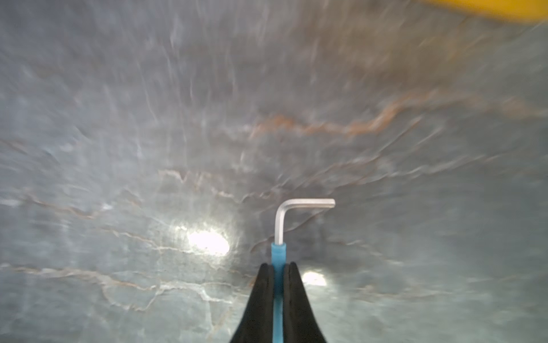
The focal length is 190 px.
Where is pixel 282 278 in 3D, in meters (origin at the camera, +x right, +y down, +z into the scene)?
(0.004, 0.047, 0.089)

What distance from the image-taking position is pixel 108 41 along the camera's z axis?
10.3 centimetres

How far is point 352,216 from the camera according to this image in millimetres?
111

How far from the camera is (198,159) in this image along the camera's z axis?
107 mm

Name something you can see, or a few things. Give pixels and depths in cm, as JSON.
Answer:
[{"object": "silver L-bend", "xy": [280, 222], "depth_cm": 10.8}]

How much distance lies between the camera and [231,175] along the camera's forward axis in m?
0.108

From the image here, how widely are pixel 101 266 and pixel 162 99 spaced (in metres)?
0.094

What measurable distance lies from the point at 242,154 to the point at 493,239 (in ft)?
0.512

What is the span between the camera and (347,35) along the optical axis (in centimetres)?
10.6

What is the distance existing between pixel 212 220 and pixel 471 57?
17.0cm

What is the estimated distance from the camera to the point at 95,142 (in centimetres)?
10.5

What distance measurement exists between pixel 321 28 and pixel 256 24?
36mm

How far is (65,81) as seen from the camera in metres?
0.103

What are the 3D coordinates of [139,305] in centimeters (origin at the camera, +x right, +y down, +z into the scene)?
(-7.7, 7.4, 11.1)

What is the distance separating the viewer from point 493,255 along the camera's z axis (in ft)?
0.377
